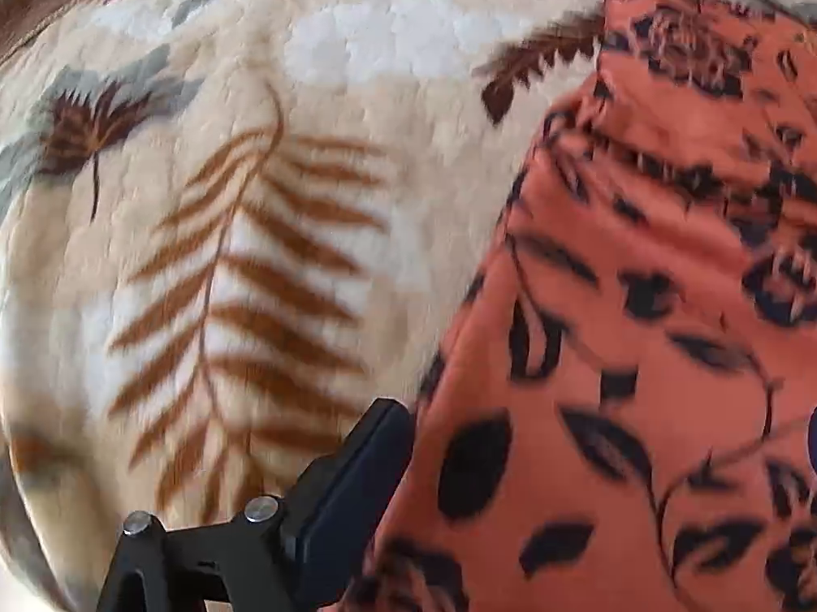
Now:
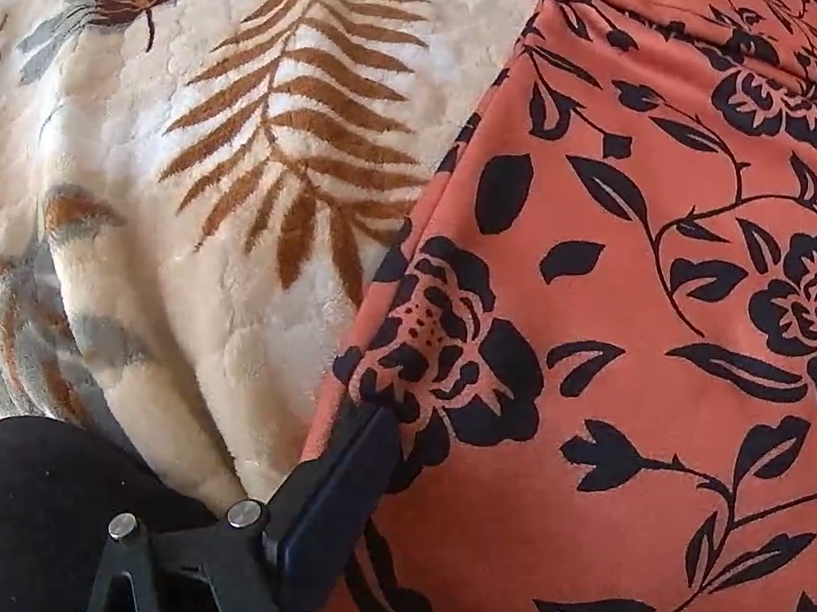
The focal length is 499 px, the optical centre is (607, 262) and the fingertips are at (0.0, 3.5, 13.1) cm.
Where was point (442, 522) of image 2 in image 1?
out of view
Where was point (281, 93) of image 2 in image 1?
[217, 320]
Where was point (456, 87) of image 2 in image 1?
[422, 298]
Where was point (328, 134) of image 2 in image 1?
[271, 384]
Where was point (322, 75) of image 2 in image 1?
[259, 295]
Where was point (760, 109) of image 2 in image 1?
[800, 293]
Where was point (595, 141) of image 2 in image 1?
[591, 380]
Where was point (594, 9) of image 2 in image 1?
[597, 167]
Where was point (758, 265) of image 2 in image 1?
[780, 513]
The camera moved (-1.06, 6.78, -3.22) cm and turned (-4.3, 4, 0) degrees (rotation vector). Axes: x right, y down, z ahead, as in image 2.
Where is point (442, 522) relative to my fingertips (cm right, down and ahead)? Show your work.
Match in image 1: out of view, so can't triangulate
Depth by eye ≈ 10.7 cm
Right of the camera ≈ -4.1 cm
Down from the camera ≈ 6.4 cm
Offset = (right, down, depth) − fingertips = (-4.1, 6.4, 10.7) − (0.0, 3.5, 13.1) = (-4.1, 2.9, -2.4) cm
Between the fingers? no
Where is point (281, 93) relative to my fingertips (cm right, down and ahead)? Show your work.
Match in image 1: (217, 320)
Lens distortion: too large to triangulate
Depth by eye ≈ 13.9 cm
Right of the camera ≈ -11.3 cm
Down from the camera ≈ -5.9 cm
Offset = (right, down, depth) − fingertips = (-11.3, -5.9, 13.9) − (0.0, 3.5, 13.1) = (-11.3, -9.4, 0.8) cm
Between the fingers? no
